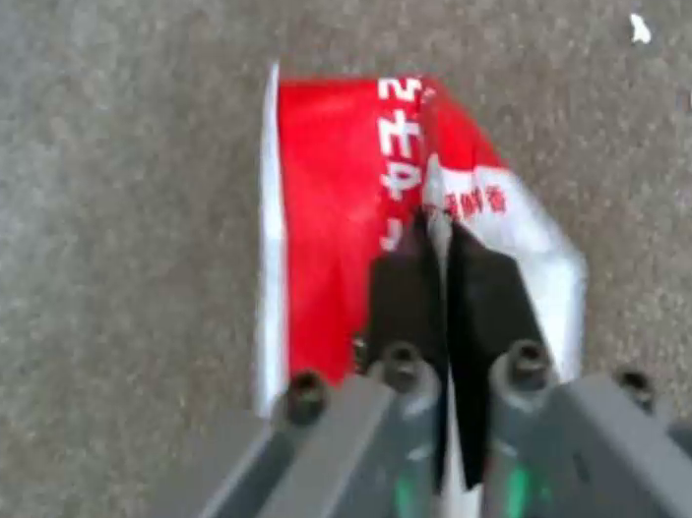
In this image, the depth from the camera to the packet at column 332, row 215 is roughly 15.7 cm.
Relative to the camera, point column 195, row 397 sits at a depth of 16.9 cm.
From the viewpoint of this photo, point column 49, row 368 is 17.3 cm away.
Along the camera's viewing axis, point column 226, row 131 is 17.7 cm out.
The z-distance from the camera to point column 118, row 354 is 17.2 cm.
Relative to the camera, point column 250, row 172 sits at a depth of 17.5 cm.
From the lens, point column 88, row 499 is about 16.8 cm away.
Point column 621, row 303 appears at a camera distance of 16.2 cm.
